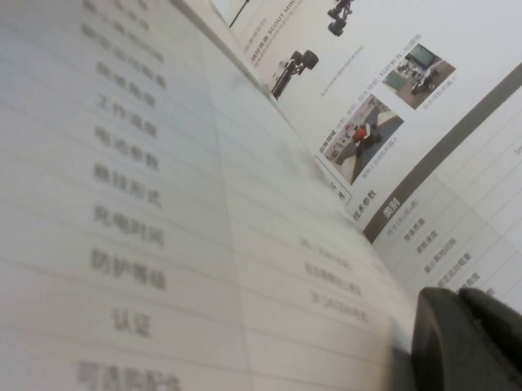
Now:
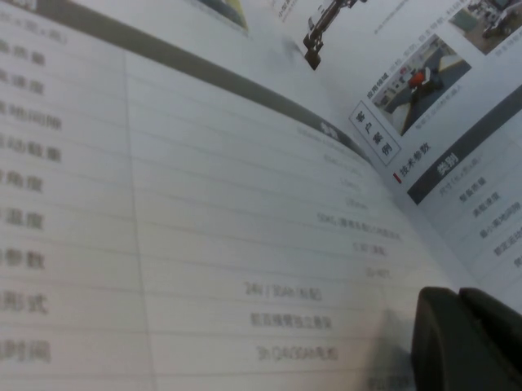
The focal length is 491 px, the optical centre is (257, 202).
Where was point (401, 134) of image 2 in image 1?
[351, 183]
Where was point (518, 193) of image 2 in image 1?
[452, 230]
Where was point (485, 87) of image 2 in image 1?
[417, 137]
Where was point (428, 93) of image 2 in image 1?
[370, 145]
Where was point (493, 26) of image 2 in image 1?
[419, 83]
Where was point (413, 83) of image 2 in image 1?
[356, 138]
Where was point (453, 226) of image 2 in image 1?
[401, 263]
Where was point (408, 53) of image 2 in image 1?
[350, 112]
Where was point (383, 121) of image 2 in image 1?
[335, 172]
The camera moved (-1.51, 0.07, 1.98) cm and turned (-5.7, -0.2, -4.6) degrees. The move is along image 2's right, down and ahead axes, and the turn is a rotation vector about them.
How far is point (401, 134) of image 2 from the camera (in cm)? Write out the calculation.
Match in image 1: (351, 183)
Lens distortion: small
Without the rotation = (351, 183) rotated by (5.7, 0.2, 4.6) degrees = (357, 142)
Disparity in x = 357 - 401 = -44 px
Pixels from centre = 357 - 257 = 100 px
Depth = (focal length * move right - pixels from centre * move ahead) / disparity = (491 * (-1.51) - 100 * 1.98) / (-44) = (-741.41 - 198) / (-44) = -939.41 / (-44) = 21.4 cm
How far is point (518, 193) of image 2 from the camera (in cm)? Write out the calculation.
Match in image 1: (452, 230)
Lens distortion: small
Without the rotation = (452, 230) rotated by (5.7, 0.2, 4.6) degrees = (453, 197)
Disparity in x = 453 - 518 = -65 px
Pixels from centre = 453 - 257 = 196 px
Depth = (focal length * move right - pixels from centre * move ahead) / disparity = (491 * (-1.51) - 196 * 1.98) / (-65) = (-741.41 - 388.08) / (-65) = -1129.49 / (-65) = 17.4 cm
